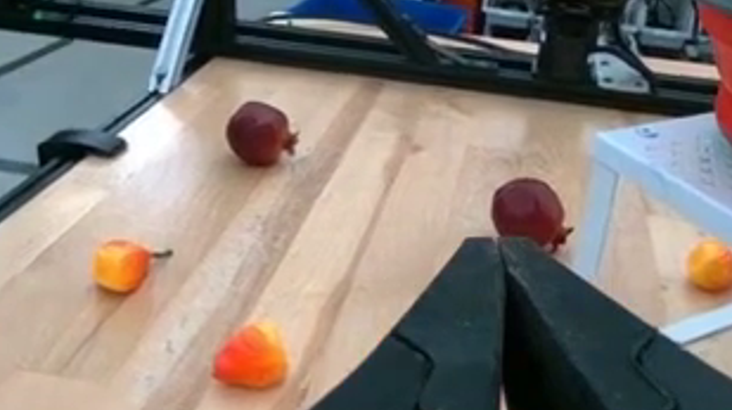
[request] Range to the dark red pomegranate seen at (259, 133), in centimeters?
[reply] It's about 57.4 cm away.
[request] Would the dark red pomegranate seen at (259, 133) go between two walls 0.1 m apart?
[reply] Yep
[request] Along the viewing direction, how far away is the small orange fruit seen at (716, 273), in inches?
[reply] It's roughly 18.7 in from the lens.
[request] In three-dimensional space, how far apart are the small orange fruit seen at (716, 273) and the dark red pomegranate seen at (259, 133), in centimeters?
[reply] About 33.2 cm, straight-line.
